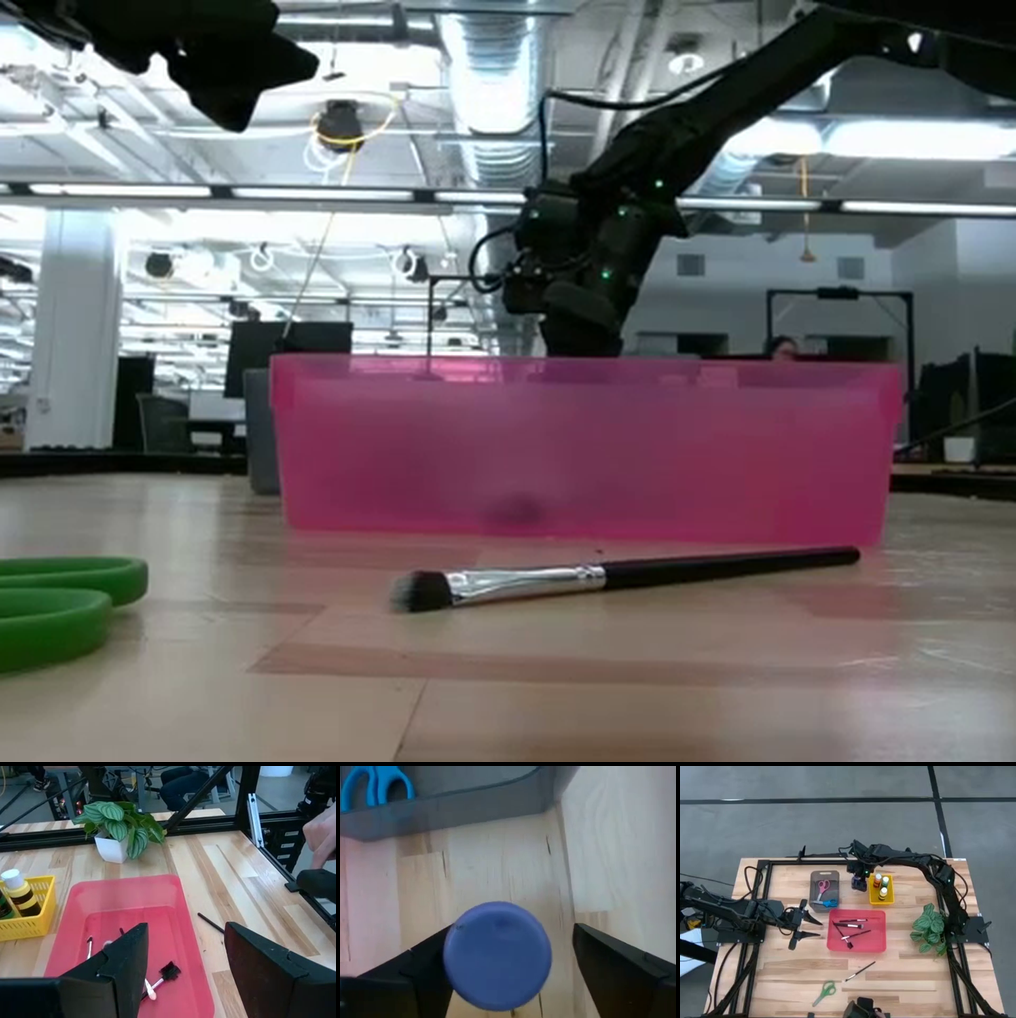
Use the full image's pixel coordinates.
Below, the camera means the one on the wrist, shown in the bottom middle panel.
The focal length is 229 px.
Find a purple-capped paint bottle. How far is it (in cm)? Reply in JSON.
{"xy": [497, 956], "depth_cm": 6.9}
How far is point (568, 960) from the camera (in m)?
0.16
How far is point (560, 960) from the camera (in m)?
0.16
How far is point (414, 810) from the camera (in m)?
0.13
